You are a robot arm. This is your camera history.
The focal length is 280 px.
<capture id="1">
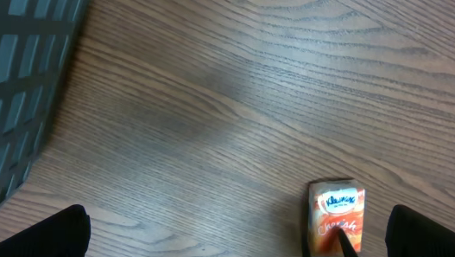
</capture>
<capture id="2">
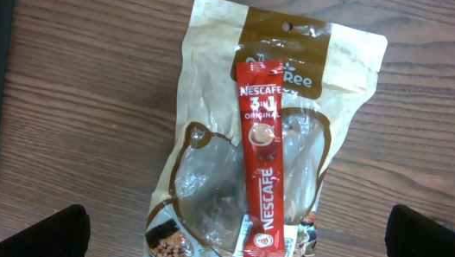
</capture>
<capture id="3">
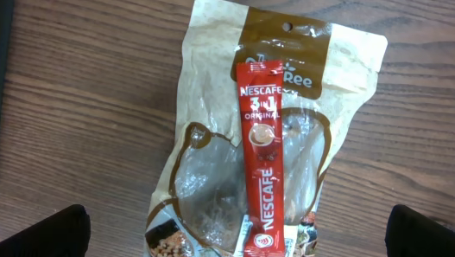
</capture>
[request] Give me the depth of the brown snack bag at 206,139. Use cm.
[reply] roughly 22.5 cm
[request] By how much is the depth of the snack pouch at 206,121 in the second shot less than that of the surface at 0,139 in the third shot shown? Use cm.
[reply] 3.5 cm
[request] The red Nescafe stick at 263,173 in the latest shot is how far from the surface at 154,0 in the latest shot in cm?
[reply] roughly 16.3 cm
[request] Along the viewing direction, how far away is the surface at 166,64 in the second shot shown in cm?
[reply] roughly 23.5 cm
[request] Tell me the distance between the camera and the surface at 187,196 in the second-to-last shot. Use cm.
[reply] roughly 23.1 cm
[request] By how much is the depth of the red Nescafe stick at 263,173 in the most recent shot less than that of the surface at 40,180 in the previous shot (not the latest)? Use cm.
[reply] 5.5 cm
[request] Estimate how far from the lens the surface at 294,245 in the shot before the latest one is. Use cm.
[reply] roughly 23.2 cm
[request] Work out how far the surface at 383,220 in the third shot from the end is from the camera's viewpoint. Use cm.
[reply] roughly 8.8 cm
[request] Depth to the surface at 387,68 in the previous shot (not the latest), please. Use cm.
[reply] roughly 22.5 cm
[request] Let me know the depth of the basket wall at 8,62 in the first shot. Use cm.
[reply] roughly 14.8 cm
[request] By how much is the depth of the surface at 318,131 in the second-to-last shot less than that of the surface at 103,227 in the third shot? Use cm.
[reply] 4.9 cm
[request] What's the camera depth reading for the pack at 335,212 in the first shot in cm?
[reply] roughly 28.2 cm
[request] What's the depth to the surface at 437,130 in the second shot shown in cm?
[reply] roughly 23.1 cm
